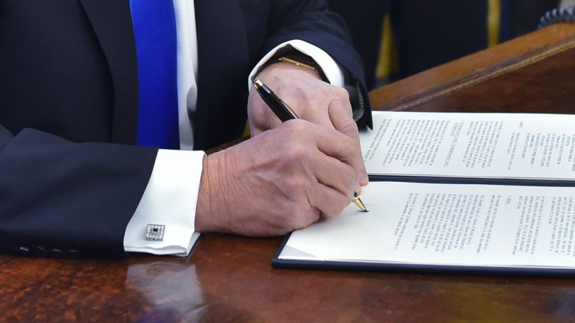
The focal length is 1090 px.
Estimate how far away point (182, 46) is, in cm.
100.4
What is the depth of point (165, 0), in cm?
98.6
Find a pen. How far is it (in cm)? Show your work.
Location: (287, 116)
Edge pixels: (256, 80), (366, 211)
Size in pixels = √((366 - 256)² + (211 - 80)²) = 171 px
Physical size ≈ 12.9 cm
Depth = focal length · physical size / size in pixels = 1090 · 12.9 / 171 = 82.2 cm
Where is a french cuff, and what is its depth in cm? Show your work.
Location: (168, 204)
Edge pixels: (151, 253), (186, 151)
Size in pixels = √((186 - 151)² + (253 - 151)²) = 108 px
Physical size ≈ 7.6 cm
Depth = focal length · physical size / size in pixels = 1090 · 7.6 / 108 = 76.7 cm
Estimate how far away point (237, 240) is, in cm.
75.7
